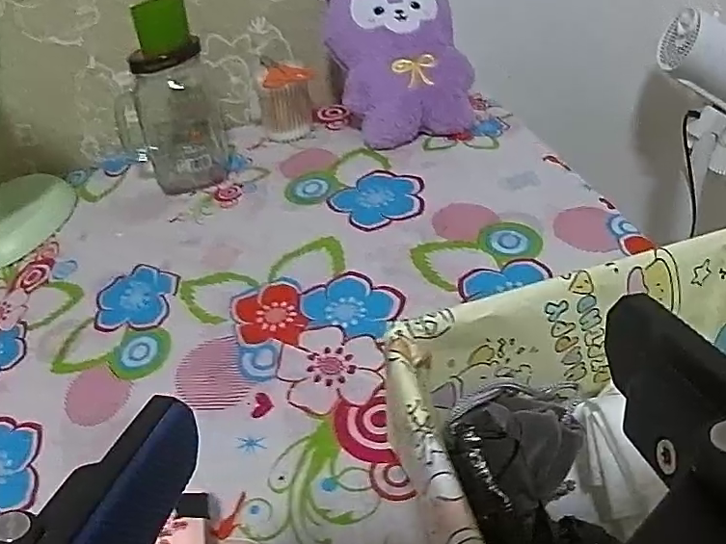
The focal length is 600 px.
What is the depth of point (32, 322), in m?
0.39
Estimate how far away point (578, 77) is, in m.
0.79
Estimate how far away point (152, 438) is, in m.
0.10
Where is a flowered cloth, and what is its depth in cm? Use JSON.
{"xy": [248, 300], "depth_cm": 40.4}
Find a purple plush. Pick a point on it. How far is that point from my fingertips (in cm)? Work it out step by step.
Where the fingertips would meet: pixel (438, 387), depth ≈ 13.1 cm
Purple plush: pixel (387, 13), depth ≈ 56.4 cm
Ahead = object depth - fingertip depth = 56.4 - 13.1 = 43.3 cm
Right of the fingertips ≈ -5.2 cm
Down from the fingertips ≈ -25.3 cm
Distance = √(ahead² + right² + down²) = √(43.3² + (-5.2)² + (-25.3)²) = 50.4 cm
